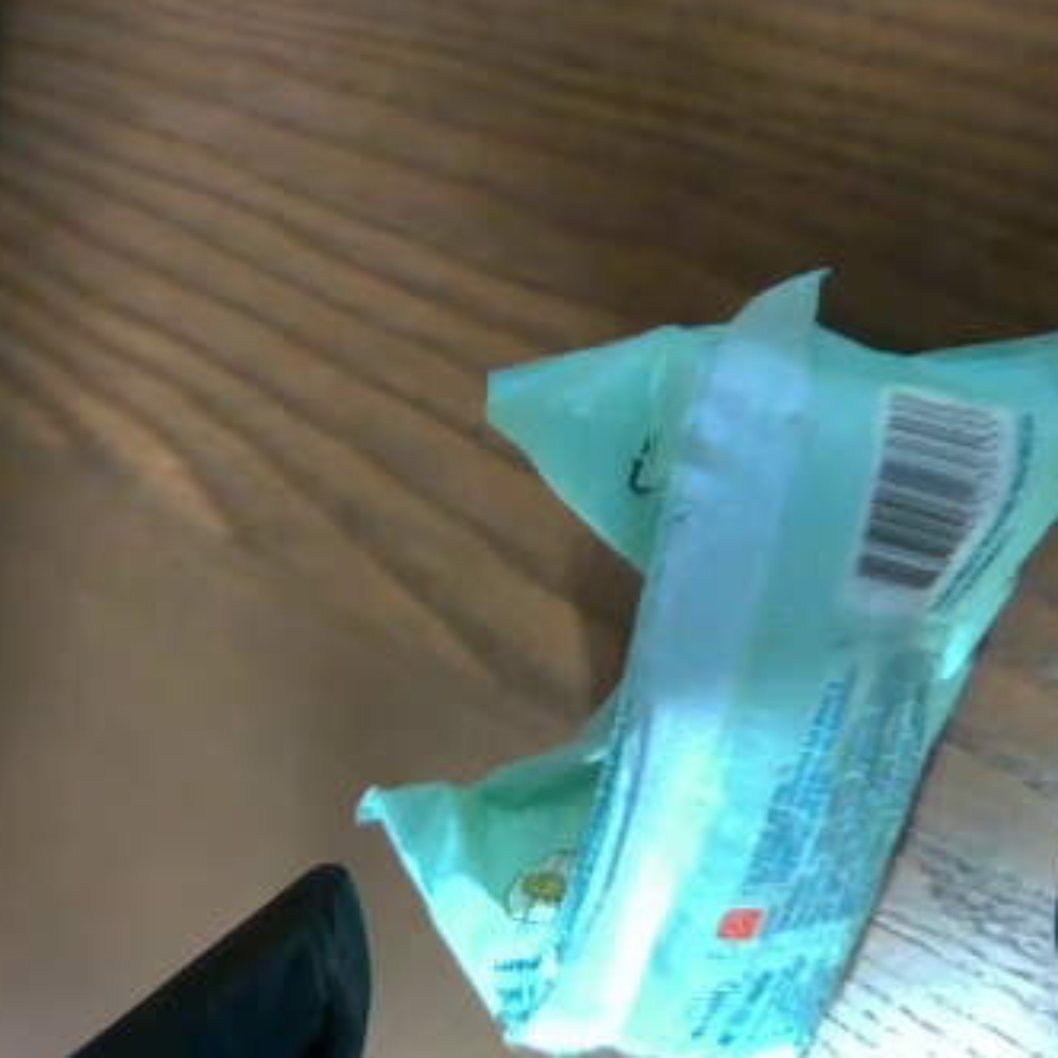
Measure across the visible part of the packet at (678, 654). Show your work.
Physical size ≈ 9.6 cm
Edges: (496, 1014), (840, 338)
Size in the image = √((840 - 496)² + (1014 - 338)²) = 758 px
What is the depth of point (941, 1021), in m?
0.151
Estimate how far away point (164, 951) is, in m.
0.234
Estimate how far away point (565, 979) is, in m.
0.126
